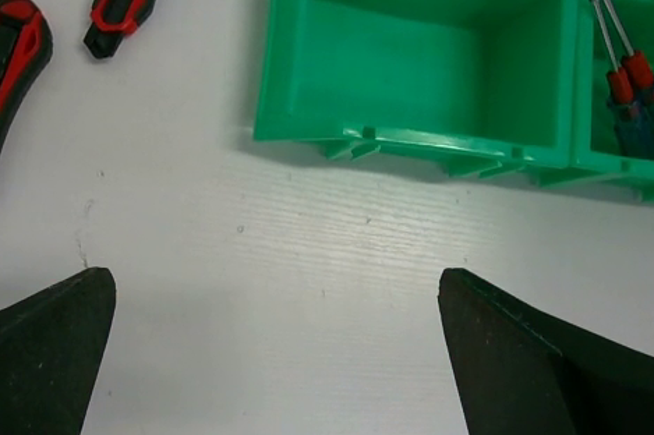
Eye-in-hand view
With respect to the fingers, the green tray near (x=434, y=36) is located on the right.
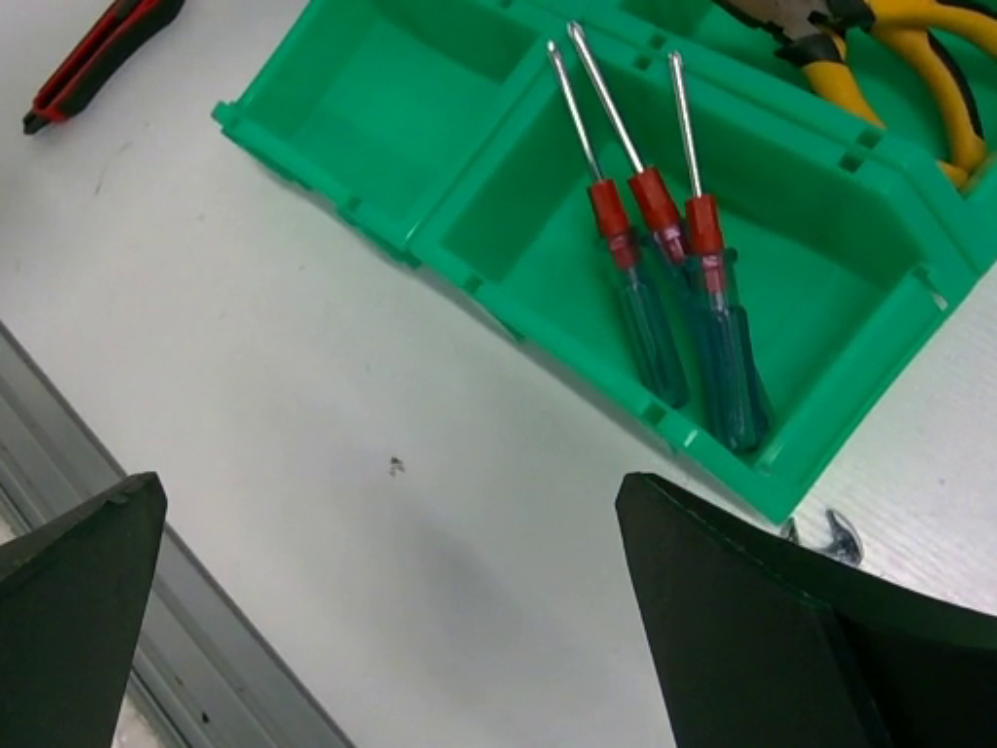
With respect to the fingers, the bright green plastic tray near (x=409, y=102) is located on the right.
